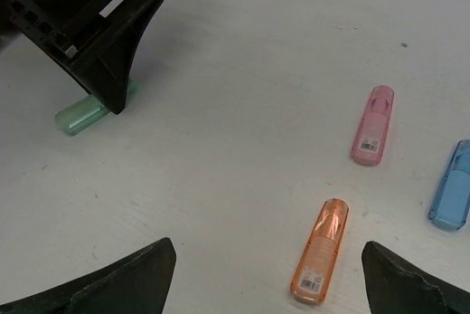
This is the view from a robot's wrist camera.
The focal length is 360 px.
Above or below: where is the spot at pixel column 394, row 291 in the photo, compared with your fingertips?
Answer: below
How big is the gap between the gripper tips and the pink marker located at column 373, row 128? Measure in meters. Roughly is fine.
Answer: 0.20 m
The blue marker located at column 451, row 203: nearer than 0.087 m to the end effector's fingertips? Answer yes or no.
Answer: no
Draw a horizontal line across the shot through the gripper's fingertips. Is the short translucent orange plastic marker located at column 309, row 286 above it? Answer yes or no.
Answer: no
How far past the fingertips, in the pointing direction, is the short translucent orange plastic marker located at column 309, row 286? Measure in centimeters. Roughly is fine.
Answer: 4 cm
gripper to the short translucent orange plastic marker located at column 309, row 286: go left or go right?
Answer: right
